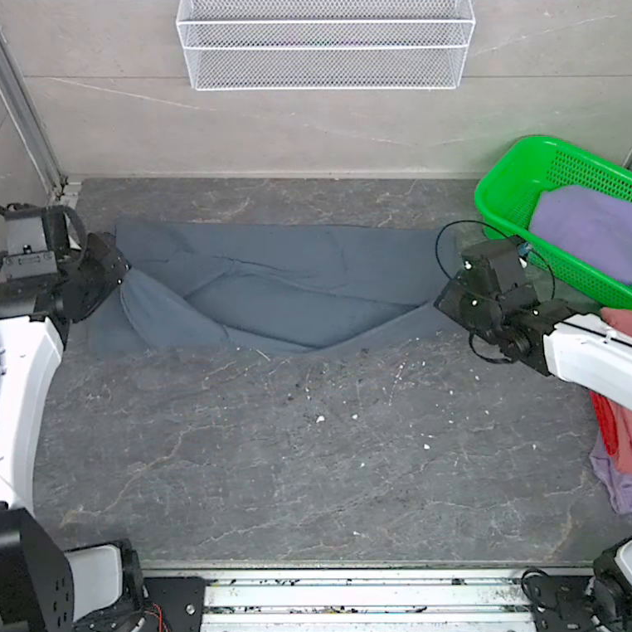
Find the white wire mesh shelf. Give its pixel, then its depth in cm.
(226, 44), 95.2 cm
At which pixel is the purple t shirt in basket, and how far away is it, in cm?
(601, 235), 110.7 cm
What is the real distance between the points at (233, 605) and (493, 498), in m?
0.374
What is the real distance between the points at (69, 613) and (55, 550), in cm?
5.2
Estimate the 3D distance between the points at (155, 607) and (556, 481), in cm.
56.1
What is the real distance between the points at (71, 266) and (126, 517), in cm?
38.2
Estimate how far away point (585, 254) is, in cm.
107.3
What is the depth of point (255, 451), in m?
0.881
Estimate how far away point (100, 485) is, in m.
0.863
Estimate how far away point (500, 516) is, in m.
0.826
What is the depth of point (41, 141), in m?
1.174
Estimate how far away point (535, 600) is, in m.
0.753
